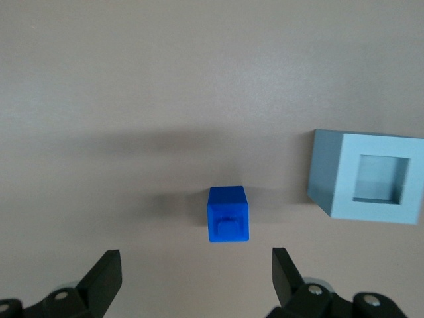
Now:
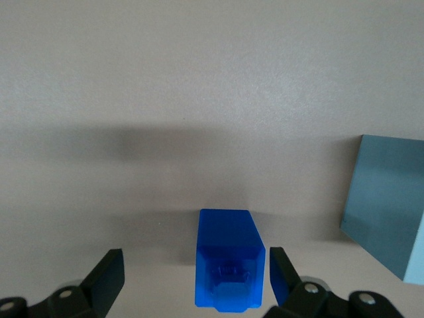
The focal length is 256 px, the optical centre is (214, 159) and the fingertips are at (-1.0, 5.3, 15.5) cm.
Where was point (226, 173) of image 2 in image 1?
[225, 161]
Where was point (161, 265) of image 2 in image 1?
[185, 227]
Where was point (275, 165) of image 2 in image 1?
[258, 154]
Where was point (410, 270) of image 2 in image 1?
[333, 210]
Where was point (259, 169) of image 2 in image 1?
[247, 158]
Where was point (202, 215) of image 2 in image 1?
[211, 191]
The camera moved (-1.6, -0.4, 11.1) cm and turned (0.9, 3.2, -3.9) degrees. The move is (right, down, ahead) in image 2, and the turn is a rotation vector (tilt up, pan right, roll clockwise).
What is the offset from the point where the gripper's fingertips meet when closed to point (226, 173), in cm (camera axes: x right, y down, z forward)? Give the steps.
Match in image 1: (225, 161)
Lens distortion: small
With the camera's turn undone = (225, 161) rotated by (-0.9, -3.2, 3.9) degrees = (210, 165)
Shift in x = 210 - 226 = -16 px
Pixels from centre = 210 - 214 = -4 px
Depth = (focal length * move right - pixels from centre * move ahead) / shift = (256 * (-1.6) - (-4) * 11.1) / (-16) = (-409.6 - (-44.4)) / (-16) = -365.2 / (-16) = 22.8 cm
Right of the camera = (x - centre x) * depth / focal length = (226 - 214) * 22.8 / 256 = 1.1 cm
Down from the camera = (y - centre y) * depth / focal length = (173 - 159) * 22.8 / 256 = 1.2 cm
Offset = (right, down, depth) - fingertips = (1.1, 1.2, 22.8) - (-1.0, 5.3, 15.5) = (2.1, -4.1, 7.3) cm
Between the fingers? no
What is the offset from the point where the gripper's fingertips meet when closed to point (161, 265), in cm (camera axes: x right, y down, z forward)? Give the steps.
Match in image 1: (185, 227)
Lens distortion: small
With the camera's turn undone = (185, 227) rotated by (-0.9, -3.2, 3.9) degrees = (165, 229)
Shift in y = 229 - 265 = -36 px
Pixels from centre = 229 - 159 = 70 px
Depth = (focal length * move down - pixels from centre * move ahead) / shift = (256 * (-0.4) - 70 * 11.1) / (-36) = (-102.4 - 777) / (-36) = -879.4 / (-36) = 24.4 cm
Right of the camera = (x - centre x) * depth / focal length = (161 - 214) * 24.4 / 256 = -5.1 cm
Down from the camera = (y - centre y) * depth / focal length = (265 - 159) * 24.4 / 256 = 10.1 cm
Offset = (right, down, depth) - fingertips = (-5.1, 10.1, 24.4) - (-1.0, 5.3, 15.5) = (-4.1, 4.8, 8.9) cm
Between the fingers? no
